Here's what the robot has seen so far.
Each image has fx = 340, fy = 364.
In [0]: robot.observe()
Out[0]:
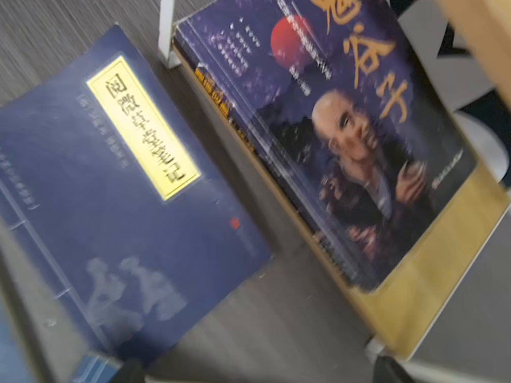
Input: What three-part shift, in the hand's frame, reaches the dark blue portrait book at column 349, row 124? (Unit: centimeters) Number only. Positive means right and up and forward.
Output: (6.6, 1.1, 17.1)
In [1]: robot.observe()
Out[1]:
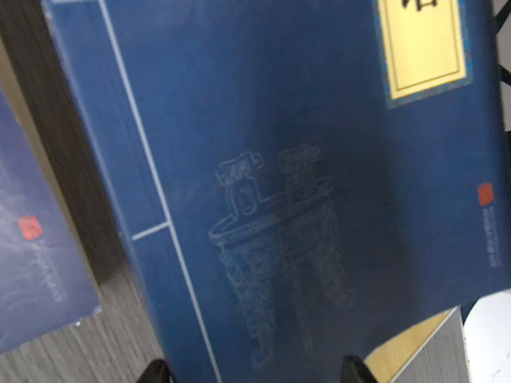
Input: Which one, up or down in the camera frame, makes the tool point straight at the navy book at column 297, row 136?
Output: up
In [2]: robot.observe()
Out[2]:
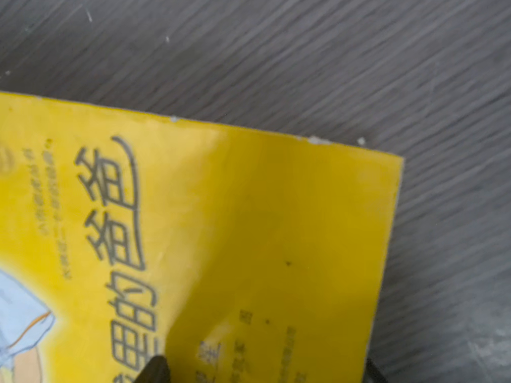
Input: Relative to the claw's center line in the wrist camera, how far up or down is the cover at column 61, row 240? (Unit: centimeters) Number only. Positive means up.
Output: 2.9
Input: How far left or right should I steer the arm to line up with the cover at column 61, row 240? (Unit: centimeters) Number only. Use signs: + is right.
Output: -5.6
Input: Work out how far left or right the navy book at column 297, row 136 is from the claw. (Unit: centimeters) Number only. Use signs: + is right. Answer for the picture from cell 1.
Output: 1.2
